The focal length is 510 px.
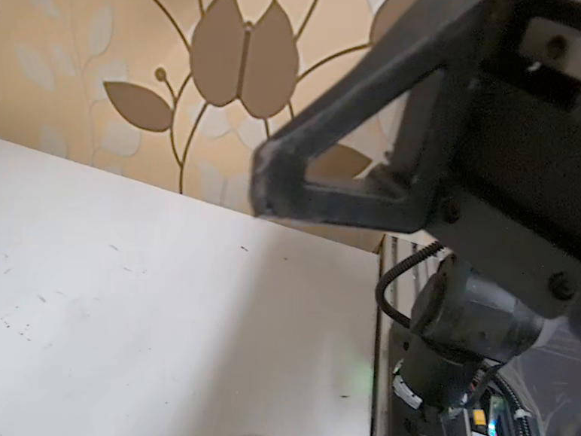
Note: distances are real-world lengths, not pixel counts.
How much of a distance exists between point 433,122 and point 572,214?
0.143 ft

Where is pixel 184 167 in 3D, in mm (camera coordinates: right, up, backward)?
(-166, 67, -791)

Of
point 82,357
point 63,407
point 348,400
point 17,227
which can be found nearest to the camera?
point 63,407

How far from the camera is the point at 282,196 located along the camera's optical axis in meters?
0.12

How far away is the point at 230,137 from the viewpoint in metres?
0.76

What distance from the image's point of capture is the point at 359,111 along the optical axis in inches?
4.86

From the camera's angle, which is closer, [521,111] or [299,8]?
[521,111]

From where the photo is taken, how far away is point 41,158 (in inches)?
28.34

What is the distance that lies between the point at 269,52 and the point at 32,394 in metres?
0.50

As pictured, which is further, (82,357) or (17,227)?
(17,227)

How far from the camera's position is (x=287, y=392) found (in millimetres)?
443

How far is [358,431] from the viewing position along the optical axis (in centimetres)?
42.4

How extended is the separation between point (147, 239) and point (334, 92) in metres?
0.52

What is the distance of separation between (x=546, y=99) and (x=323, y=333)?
413 millimetres

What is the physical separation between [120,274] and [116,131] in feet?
1.05

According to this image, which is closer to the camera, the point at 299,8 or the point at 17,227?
the point at 17,227

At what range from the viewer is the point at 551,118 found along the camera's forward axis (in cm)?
14.4

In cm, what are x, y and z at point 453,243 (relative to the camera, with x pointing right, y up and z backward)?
(5.2, -0.9, -17.0)

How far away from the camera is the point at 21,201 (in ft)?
2.02

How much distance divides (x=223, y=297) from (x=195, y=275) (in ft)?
0.15

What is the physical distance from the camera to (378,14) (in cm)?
67.2

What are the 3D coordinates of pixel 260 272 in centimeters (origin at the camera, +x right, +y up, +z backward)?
(-3.8, -6.5, -60.0)

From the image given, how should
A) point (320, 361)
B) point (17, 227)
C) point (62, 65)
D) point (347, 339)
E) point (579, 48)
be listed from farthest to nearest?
point (62, 65) > point (17, 227) > point (347, 339) > point (320, 361) > point (579, 48)
